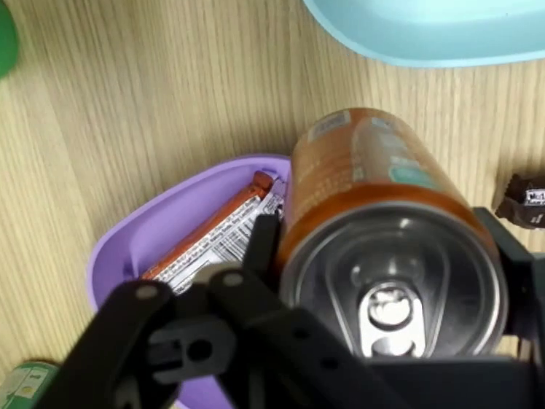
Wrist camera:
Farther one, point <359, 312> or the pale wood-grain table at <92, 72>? pale wood-grain table at <92, 72>
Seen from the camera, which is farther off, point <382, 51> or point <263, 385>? point <382, 51>
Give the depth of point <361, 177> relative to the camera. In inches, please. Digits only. 5.4
